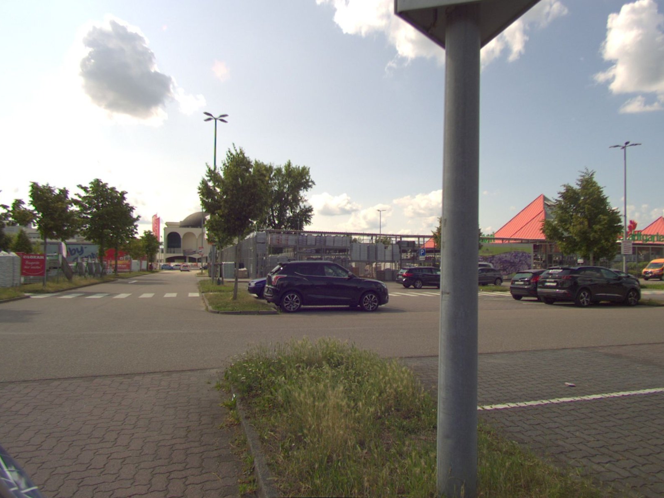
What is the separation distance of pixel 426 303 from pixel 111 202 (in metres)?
26.8

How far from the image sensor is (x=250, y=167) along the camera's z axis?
15283 mm

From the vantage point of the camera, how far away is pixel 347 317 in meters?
12.2

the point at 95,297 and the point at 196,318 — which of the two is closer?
the point at 196,318

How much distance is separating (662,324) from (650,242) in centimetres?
7028

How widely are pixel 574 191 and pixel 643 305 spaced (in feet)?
19.3

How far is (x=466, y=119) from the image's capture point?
2.36 metres

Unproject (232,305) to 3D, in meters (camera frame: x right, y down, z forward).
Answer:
(-3.27, 1.80, 13.46)

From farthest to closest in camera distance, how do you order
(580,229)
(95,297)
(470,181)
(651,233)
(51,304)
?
(651,233), (580,229), (95,297), (51,304), (470,181)

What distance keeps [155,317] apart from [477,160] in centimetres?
1087

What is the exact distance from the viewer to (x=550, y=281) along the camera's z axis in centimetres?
1687

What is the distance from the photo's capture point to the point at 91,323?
32.5 feet

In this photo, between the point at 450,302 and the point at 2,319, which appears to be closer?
the point at 2,319

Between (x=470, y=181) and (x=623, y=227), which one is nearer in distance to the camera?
(x=470, y=181)

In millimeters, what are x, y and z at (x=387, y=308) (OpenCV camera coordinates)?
(2034, 2121, 15176)

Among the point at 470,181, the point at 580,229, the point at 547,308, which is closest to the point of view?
the point at 470,181

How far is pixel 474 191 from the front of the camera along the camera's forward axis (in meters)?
2.32

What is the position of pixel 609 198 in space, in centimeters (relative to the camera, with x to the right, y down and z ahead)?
(1389, -243, 2104)

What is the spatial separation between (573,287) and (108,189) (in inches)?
1279

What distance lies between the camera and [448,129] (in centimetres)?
247

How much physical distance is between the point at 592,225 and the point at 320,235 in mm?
24466

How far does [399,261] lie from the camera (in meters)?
43.1

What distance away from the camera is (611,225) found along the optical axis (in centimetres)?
1937
